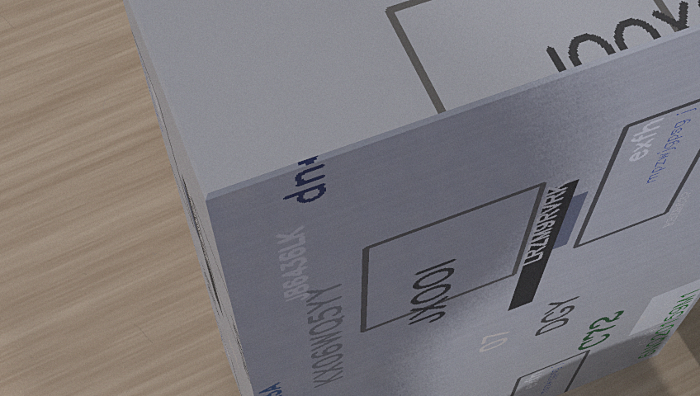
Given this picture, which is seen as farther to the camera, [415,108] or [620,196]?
[620,196]

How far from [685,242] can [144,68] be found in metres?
0.165

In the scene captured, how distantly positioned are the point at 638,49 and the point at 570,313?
14.4cm

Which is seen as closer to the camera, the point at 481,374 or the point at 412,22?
the point at 412,22

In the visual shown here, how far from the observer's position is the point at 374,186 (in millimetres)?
206

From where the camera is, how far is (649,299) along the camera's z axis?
1.149ft

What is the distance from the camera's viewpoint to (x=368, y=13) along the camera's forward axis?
0.204m

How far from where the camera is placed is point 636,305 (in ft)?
1.149

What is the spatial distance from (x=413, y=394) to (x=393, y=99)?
16.4 cm

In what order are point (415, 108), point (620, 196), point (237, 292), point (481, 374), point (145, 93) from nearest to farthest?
point (415, 108) → point (237, 292) → point (620, 196) → point (481, 374) → point (145, 93)

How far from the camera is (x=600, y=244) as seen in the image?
28.5 cm

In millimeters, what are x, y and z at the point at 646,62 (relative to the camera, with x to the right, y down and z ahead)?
(56, -26, 206)

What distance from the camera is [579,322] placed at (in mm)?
342

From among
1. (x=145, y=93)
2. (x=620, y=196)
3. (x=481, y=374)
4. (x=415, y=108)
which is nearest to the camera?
(x=415, y=108)

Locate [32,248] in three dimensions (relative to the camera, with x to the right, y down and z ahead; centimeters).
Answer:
(-13.1, 2.1, 44.6)

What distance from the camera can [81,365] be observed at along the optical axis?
0.422m

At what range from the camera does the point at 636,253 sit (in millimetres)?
304

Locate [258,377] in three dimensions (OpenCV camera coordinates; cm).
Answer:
(-2.3, 4.5, 27.1)

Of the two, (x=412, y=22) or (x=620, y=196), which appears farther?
(x=620, y=196)

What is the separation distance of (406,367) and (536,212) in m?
0.082

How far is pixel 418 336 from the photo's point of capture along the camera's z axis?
292 millimetres

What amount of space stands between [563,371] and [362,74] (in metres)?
0.221

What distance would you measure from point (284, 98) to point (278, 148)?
0.010 m
